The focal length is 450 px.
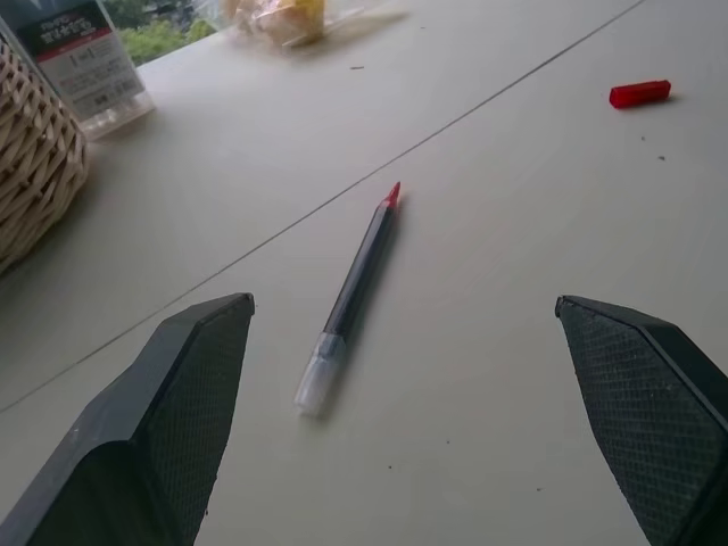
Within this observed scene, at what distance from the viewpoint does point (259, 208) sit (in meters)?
0.241

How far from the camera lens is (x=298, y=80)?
352 millimetres

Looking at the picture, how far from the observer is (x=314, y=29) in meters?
0.392

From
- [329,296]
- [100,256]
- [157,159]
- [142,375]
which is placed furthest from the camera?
[157,159]

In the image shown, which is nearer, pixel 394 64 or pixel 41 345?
pixel 41 345

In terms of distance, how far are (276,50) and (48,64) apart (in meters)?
0.181

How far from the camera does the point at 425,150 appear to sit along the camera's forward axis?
9.87 inches

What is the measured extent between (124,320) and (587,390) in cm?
19.1

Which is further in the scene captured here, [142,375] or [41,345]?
[41,345]

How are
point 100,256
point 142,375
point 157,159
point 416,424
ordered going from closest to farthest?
point 142,375
point 416,424
point 100,256
point 157,159

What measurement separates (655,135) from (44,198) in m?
0.325

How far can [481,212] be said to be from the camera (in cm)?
20.8

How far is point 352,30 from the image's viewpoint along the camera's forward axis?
16.07 inches

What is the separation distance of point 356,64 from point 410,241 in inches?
8.42

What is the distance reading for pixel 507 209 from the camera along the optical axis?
0.674 ft

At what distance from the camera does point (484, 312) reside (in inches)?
6.68

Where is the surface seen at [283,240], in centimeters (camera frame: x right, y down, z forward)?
(-3.9, -1.6, 22.0)

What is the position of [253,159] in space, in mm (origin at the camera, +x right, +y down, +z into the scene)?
(-69, -71, 278)

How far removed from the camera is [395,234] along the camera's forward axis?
0.683 feet

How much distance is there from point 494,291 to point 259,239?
116 mm

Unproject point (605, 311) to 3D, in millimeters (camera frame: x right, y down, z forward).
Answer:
(46, 7, 85)

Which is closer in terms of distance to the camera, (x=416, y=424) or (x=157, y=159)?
(x=416, y=424)

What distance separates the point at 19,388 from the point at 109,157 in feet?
0.626
